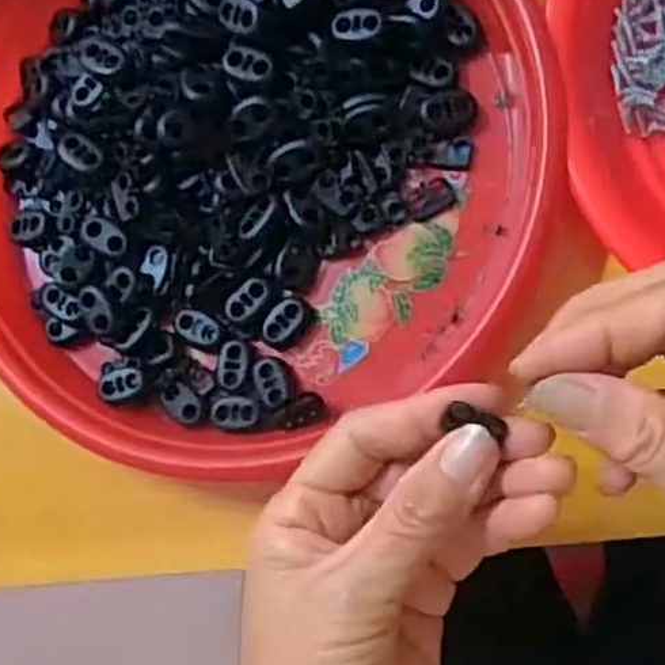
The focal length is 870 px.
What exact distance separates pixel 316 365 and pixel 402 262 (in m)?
0.05

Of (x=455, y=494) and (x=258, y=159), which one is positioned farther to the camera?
(x=258, y=159)

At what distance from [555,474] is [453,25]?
194 mm

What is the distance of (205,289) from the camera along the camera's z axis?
345 mm

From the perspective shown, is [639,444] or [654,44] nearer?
[639,444]

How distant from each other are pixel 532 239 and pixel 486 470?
0.333ft

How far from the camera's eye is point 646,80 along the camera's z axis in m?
0.32

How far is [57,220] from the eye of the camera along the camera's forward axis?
14.31 inches

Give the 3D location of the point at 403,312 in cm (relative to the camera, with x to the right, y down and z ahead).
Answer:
(2.8, -0.7, 33.6)

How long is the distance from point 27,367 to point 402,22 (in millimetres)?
197

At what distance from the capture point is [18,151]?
0.38 meters

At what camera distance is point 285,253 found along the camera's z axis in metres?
0.34

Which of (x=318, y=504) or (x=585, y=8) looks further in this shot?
(x=585, y=8)

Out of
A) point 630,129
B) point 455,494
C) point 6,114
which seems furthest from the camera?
point 6,114

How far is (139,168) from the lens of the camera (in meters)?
0.35

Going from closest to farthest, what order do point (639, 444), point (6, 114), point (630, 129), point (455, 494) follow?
1. point (639, 444)
2. point (455, 494)
3. point (630, 129)
4. point (6, 114)

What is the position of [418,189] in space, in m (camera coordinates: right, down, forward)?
(0.033, -0.054, 0.338)

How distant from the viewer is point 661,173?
32.2 centimetres

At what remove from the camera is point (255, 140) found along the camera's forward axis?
0.34 metres

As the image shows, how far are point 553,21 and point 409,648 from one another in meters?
0.22

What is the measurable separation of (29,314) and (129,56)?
0.358 ft

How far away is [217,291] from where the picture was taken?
0.34 m

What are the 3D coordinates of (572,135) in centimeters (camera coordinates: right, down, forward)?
(8.5, -6.9, 31.1)
